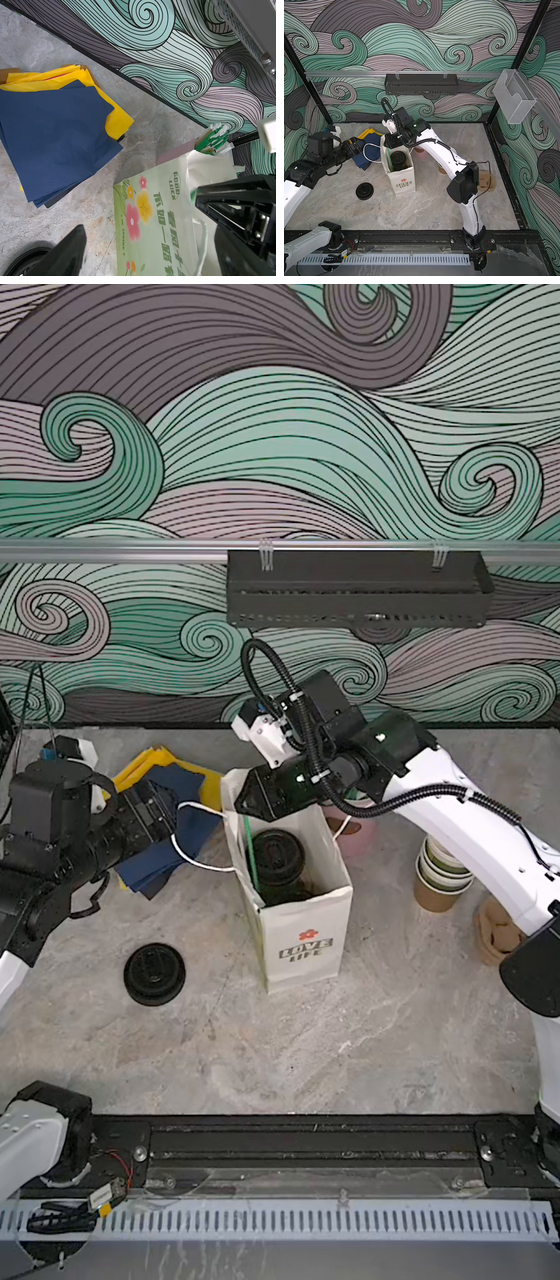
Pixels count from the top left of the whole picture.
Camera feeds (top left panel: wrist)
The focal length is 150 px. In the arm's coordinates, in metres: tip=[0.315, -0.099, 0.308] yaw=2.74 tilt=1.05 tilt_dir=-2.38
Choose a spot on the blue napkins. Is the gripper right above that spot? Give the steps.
Blue napkins: at (53, 138)
Going straight down, the gripper lands at: (64, 227)
Error right in the picture: about -0.062 m
Error up in the picture: about 0.139 m
Picture right, in the arm's axes = (cos(yaw), sin(yaw)) = (cos(2.74), sin(2.74)) = (-0.920, 0.391)
Picture up, in the arm's axes = (-sin(yaw), cos(yaw)) = (-0.391, -0.920)
Move = error right * picture right + error up * picture up = -0.062 * (-0.920, 0.391) + 0.139 * (-0.391, -0.920) = (0.003, -0.152) m
Goal = tip + move = (0.315, -0.099) + (0.003, -0.152) = (0.318, -0.251) m
Distance to move = sqrt(0.003^2 + (-0.152)^2) = 0.152 m
Lined up (within 0.02 m)? 0.152 >= 0.02, so no
